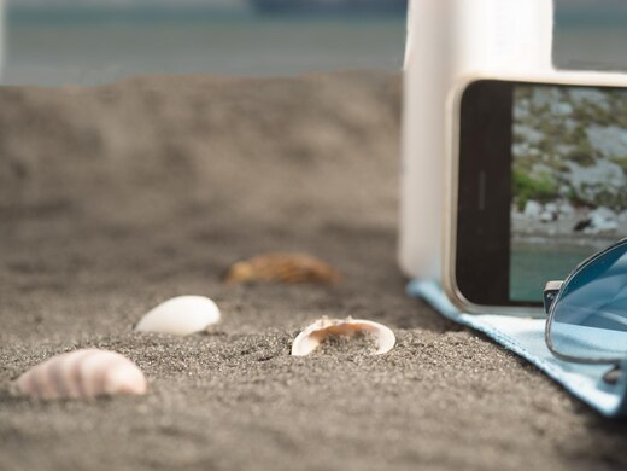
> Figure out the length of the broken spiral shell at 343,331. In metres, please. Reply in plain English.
A ruler laid along the broken spiral shell at 343,331 would read about 0.026 m.
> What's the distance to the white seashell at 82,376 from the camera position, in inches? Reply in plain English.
The camera sees the white seashell at 82,376 at a depth of 10.7 in.
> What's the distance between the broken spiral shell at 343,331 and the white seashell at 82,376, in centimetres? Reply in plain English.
The Euclidean distance from the broken spiral shell at 343,331 to the white seashell at 82,376 measures 8.3 cm.
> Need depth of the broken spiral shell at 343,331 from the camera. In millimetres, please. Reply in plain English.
The distance from the camera to the broken spiral shell at 343,331 is 333 mm.
